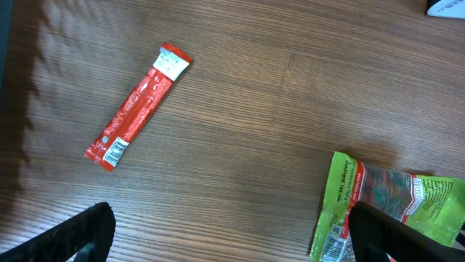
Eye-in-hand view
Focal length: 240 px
Input: Along the gripper's pointing direction, how far is the fingertip plane from the red-and-white packet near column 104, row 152? Don't use digits.
Output: fifteen centimetres
Input: Sideways move to line up with the red-and-white packet, please. Don't use digits.
Output: fourteen centimetres left
